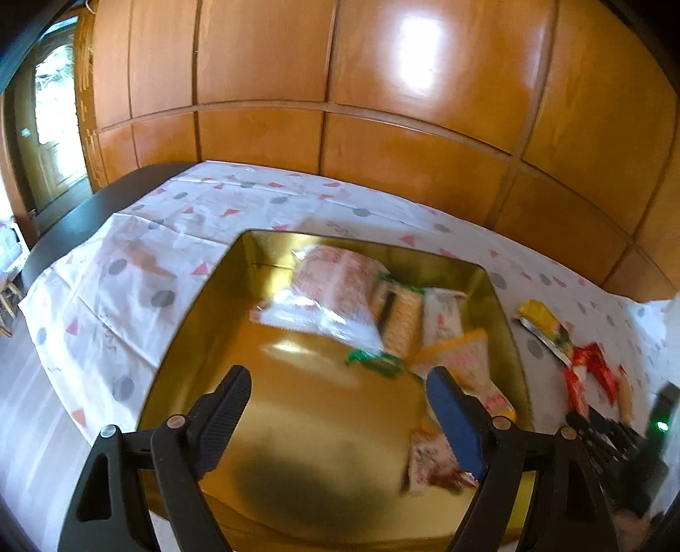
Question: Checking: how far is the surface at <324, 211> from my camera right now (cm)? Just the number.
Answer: 39.6

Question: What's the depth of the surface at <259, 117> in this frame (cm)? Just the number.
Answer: 47.4

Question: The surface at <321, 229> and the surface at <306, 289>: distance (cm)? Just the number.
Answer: 18.2

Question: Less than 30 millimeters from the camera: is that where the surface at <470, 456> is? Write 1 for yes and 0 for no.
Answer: 0

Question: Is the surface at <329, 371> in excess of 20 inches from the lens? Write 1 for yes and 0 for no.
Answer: 0

